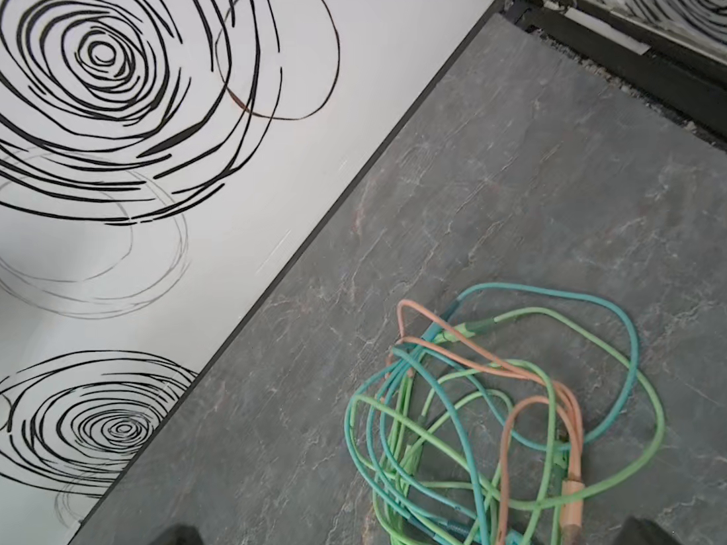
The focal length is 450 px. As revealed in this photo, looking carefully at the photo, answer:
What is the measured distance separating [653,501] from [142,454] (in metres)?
0.658

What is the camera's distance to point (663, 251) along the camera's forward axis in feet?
0.805

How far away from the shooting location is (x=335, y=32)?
441mm

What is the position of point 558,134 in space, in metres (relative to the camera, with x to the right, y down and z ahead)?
(0.149, -0.098, 0.327)

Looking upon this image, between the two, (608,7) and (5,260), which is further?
(5,260)

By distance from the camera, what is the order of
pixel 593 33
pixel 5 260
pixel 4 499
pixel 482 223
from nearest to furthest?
pixel 482 223
pixel 593 33
pixel 5 260
pixel 4 499

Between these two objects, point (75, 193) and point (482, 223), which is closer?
point (482, 223)

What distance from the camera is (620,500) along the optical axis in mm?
222

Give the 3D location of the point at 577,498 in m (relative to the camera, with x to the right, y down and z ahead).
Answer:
(0.119, 0.118, 0.231)

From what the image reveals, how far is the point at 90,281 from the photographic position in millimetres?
541

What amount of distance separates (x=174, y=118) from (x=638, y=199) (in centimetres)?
41.2

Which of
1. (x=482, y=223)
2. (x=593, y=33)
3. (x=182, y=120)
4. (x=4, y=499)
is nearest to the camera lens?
(x=482, y=223)

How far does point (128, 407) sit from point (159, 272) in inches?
9.50

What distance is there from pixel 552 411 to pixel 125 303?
0.514 metres

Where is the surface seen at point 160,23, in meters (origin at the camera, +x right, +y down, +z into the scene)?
(-0.169, -0.197, 0.404)

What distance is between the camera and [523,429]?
0.896 feet

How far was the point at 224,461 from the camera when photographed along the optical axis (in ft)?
1.667

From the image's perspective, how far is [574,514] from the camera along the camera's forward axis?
232 mm

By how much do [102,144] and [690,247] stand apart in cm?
49.3

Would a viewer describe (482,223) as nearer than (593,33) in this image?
Yes

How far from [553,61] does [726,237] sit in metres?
0.198

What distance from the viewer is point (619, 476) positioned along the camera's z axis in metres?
0.226

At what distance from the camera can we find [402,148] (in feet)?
1.512
